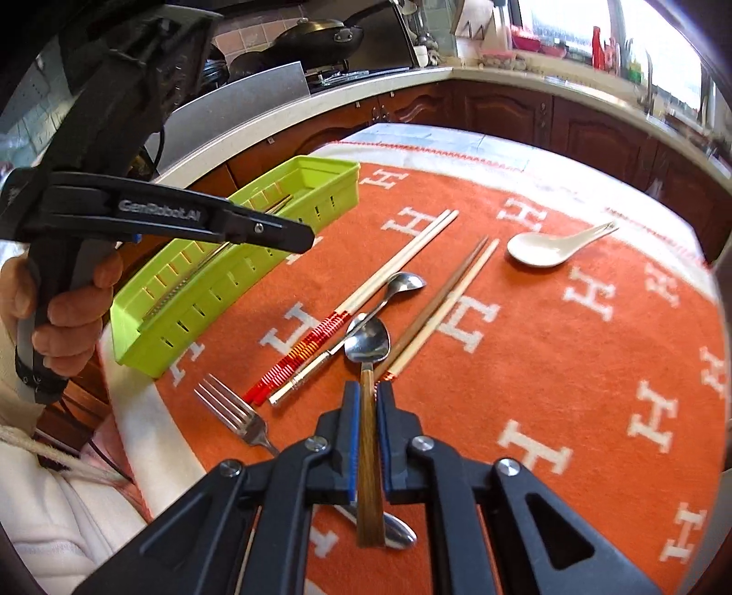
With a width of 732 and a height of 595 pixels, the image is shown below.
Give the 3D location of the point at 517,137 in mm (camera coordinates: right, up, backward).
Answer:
(500, 590, -693)

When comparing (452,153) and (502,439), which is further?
(452,153)

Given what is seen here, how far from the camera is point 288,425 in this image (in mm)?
159

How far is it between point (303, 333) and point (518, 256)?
177 mm

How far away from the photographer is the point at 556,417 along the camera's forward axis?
13.0 cm

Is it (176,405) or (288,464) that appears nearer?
(288,464)

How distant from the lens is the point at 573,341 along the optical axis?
0.154 meters

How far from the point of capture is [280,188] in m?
0.320

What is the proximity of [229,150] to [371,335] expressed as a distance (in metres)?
0.400

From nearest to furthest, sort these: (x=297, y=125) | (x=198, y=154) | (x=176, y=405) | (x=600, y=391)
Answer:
(x=600, y=391)
(x=176, y=405)
(x=198, y=154)
(x=297, y=125)

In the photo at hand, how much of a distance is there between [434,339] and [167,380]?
8.76 inches

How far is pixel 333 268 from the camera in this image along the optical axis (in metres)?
0.235

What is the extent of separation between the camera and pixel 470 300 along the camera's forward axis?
0.623 ft

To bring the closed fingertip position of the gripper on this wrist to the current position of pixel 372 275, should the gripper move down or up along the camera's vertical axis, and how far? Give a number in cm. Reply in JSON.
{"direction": "up", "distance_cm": 6.8}

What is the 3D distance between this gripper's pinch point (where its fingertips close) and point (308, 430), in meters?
0.055

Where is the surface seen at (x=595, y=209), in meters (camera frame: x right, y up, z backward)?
(0.272, 0.125, -0.231)

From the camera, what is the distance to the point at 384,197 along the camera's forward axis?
0.291 m

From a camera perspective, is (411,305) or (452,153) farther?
(452,153)

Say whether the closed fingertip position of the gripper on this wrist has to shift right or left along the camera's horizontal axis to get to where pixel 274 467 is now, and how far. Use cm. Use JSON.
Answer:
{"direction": "left", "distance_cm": 2.7}

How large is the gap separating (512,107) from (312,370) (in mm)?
973

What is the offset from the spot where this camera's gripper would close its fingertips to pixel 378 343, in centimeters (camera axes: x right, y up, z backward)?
(0.6, 1.8, -4.7)

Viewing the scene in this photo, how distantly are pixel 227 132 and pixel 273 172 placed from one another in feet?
0.671

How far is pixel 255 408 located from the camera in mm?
169

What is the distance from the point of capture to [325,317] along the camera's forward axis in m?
0.206

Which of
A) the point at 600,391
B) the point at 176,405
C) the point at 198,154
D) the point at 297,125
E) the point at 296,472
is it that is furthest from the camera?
the point at 297,125

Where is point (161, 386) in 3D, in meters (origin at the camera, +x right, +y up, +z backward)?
(-0.180, -0.062, -0.192)

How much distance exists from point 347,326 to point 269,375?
0.065m
